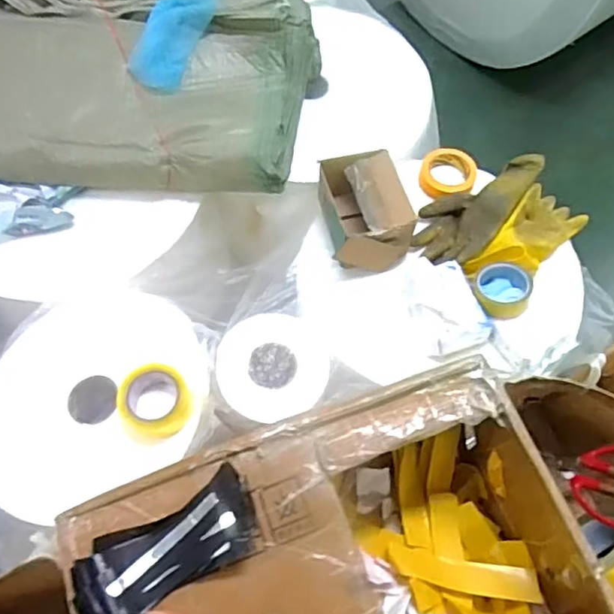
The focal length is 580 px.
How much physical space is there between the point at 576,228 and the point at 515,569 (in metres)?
0.677

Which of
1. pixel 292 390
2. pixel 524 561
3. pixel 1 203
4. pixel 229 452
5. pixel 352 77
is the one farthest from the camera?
pixel 352 77

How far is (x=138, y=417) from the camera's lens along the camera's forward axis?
2.957 feet

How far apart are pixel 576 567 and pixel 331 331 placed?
1.822 ft

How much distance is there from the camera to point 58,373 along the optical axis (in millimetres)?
979

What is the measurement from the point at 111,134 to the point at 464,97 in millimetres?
1406

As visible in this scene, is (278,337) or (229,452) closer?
(229,452)

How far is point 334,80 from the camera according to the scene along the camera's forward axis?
127.1cm

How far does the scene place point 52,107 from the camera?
1.162m

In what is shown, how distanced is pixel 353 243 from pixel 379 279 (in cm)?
9.6

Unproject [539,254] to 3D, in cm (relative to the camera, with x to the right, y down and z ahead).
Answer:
(42.2, -9.6, 106.8)

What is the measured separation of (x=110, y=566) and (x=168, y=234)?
2.306 feet

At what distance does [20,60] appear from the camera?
1183 mm

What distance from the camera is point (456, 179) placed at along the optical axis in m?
1.131

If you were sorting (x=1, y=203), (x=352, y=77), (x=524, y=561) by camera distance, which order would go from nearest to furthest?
1. (x=524, y=561)
2. (x=1, y=203)
3. (x=352, y=77)

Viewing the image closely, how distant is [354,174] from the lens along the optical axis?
1053 millimetres

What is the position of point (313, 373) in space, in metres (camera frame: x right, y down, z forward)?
(0.011, 0.112, 0.984)

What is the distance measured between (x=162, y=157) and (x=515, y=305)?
67.8 centimetres

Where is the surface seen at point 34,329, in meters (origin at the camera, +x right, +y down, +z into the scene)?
(-0.478, 0.040, 1.010)

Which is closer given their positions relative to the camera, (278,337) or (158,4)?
(278,337)

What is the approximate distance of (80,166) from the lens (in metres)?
1.079

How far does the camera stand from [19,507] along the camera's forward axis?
892 millimetres

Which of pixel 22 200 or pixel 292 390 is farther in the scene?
pixel 22 200
